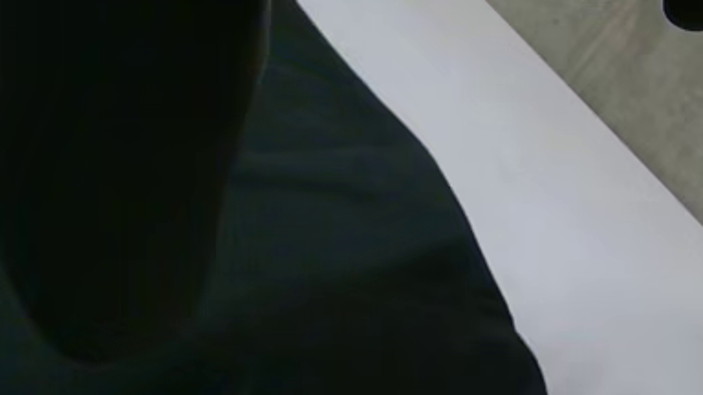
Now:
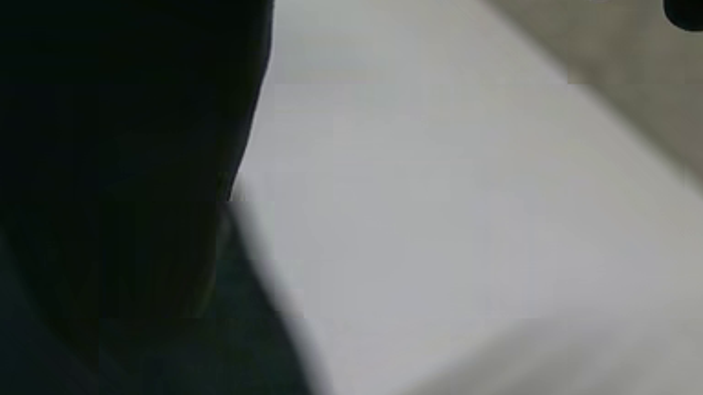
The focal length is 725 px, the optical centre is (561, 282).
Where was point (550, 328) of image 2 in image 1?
[557, 312]
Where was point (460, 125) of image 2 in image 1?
[479, 122]
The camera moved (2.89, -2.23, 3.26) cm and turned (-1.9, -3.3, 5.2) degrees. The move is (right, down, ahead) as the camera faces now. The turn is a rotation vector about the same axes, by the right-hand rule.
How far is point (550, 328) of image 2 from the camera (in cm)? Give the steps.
Same point in image 1: (557, 312)
Lens distortion: small
Without the rotation = (557, 312) rotated by (1.9, 3.3, -5.2) degrees = (600, 286)
Parallax in x = 600 - 550 = 50 px
Pixels from centre = 600 - 561 = 39 px
Depth = (focal length * move right - pixels from centre * move ahead) / parallax = (725 * 2.89 - 39 * 3.26) / 50 = (2095.25 - 127.14) / 50 = 1968.11 / 50 = 39.4 cm
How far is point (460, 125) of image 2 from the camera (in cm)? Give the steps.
Same point in image 1: (479, 122)
Lens distortion: small
Without the rotation = (479, 122) rotated by (1.9, 3.3, -5.2) degrees = (505, 104)
Parallax in x = 505 - 460 = 45 px
Pixels from centre = 505 - 561 = -56 px
Depth = (focal length * move right - pixels from centre * move ahead) / parallax = (725 * 2.89 - (-56) * 3.26) / 45 = (2095.25 - (-182.56)) / 45 = 2277.81 / 45 = 50.6 cm
